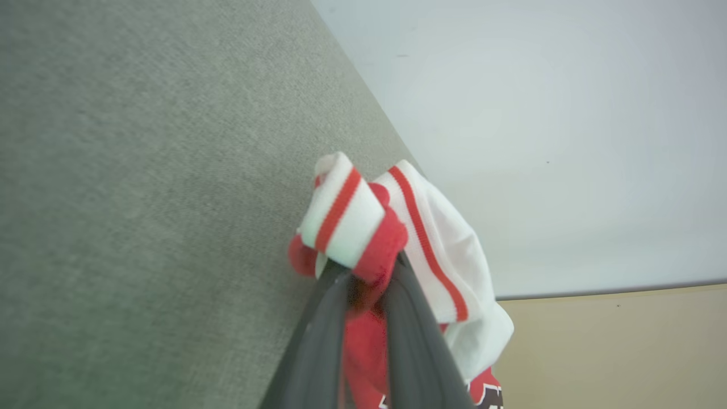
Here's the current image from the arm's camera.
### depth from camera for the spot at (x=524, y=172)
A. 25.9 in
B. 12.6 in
A

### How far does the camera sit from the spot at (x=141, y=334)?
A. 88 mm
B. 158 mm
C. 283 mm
A

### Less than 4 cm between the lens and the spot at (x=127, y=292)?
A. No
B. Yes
A

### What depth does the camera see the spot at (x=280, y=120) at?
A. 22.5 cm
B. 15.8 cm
B

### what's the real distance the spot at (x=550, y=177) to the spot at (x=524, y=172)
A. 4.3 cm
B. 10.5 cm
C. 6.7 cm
C

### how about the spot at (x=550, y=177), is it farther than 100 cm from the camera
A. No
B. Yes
A

